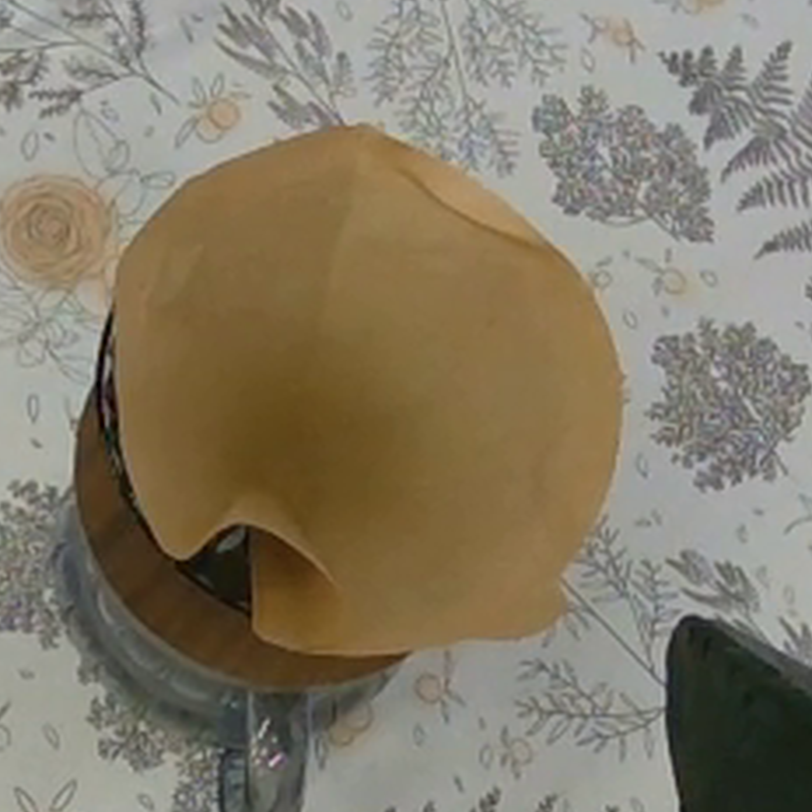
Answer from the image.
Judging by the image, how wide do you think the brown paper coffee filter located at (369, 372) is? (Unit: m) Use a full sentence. Width-wise, the brown paper coffee filter located at (369, 372) comes in at 0.095 m.
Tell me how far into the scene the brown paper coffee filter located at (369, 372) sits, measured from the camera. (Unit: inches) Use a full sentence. The range from the camera to the brown paper coffee filter located at (369, 372) is 11.5 in.
